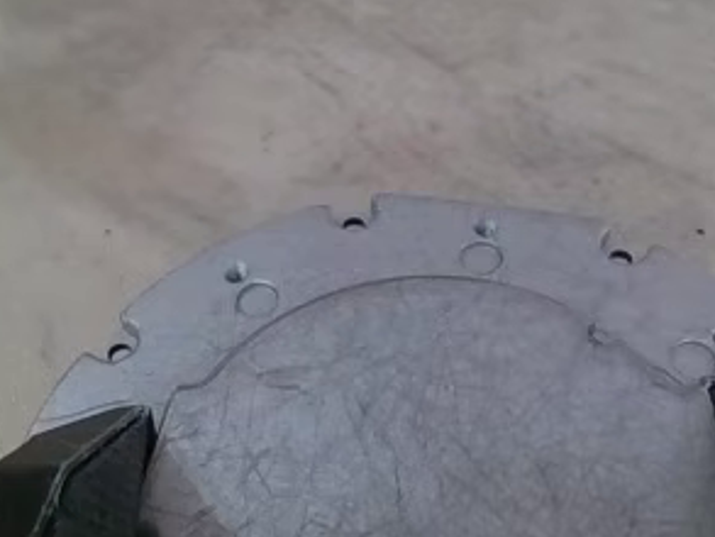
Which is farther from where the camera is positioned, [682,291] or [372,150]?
[372,150]

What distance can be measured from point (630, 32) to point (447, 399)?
112 mm

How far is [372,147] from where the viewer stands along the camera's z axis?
0.171 m

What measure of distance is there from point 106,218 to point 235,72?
41 mm

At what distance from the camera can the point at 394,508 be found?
3.71 inches

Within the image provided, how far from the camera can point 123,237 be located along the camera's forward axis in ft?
0.518

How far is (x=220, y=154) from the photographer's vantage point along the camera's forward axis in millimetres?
170

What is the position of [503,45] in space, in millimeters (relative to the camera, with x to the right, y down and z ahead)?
(28, -42, 187)

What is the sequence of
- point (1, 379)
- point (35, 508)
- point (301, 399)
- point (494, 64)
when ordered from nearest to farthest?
point (35, 508) → point (301, 399) → point (1, 379) → point (494, 64)

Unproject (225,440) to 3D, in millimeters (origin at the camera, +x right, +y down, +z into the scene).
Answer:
(-14, 18, 100)

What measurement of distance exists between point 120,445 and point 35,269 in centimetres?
7.0

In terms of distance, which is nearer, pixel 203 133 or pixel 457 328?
pixel 457 328

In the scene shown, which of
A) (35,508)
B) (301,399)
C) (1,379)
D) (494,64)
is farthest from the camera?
(494,64)

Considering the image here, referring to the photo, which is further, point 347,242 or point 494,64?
point 494,64

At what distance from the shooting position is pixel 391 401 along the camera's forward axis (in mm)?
101

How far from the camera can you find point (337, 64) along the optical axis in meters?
0.185

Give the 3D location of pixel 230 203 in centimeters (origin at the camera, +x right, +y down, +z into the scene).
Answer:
(-2.1, -1.1, 16.3)

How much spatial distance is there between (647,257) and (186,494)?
61 mm

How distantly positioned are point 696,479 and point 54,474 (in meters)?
0.062

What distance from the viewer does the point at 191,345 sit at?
0.109 metres

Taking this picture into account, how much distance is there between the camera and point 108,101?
0.590 ft

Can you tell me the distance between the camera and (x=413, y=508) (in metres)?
0.094

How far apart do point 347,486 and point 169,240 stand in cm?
7.3
